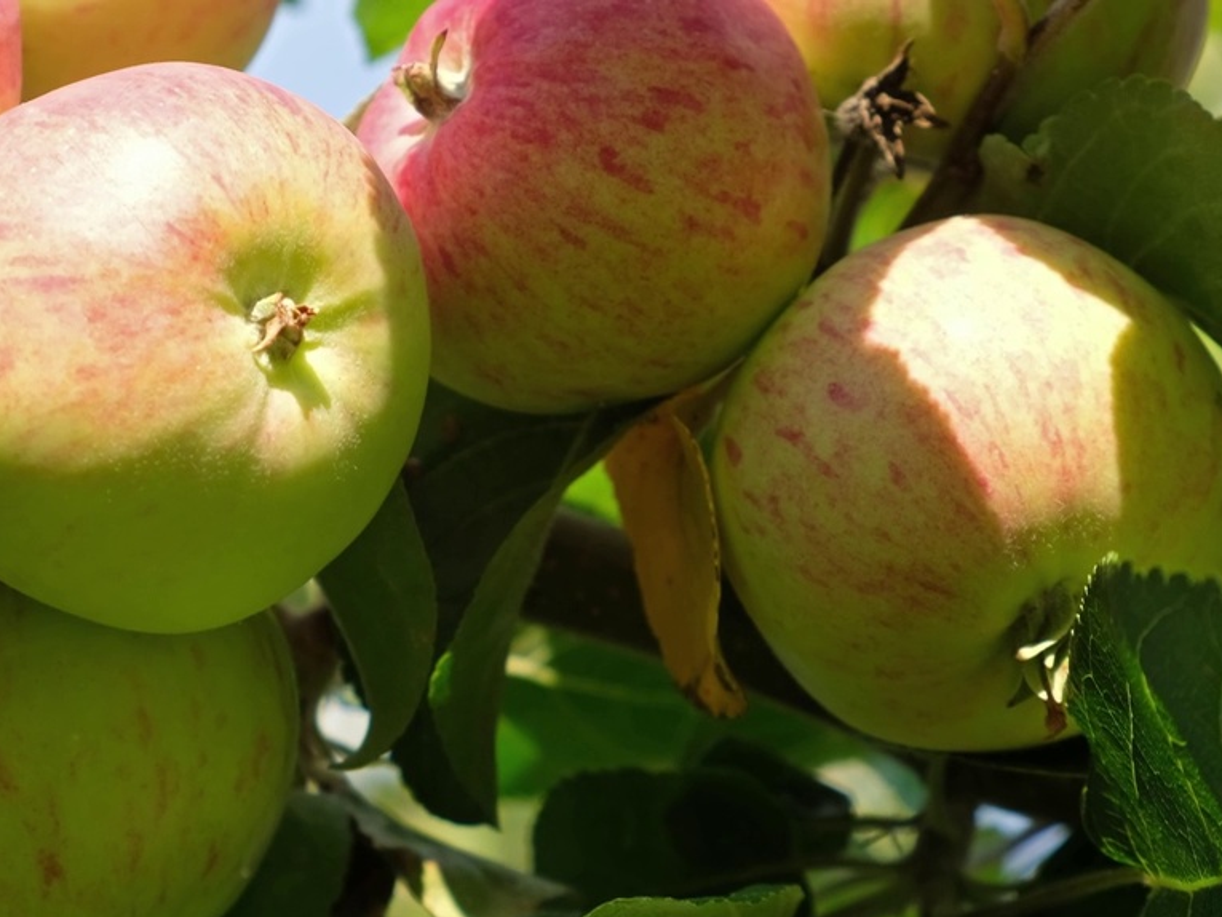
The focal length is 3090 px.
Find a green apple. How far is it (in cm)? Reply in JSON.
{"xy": [155, 347], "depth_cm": 39.3}
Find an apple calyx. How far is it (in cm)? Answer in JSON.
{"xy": [1045, 652], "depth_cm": 42.9}
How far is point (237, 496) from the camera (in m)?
0.40
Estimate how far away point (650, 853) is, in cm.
56.7
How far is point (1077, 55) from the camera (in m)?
0.48
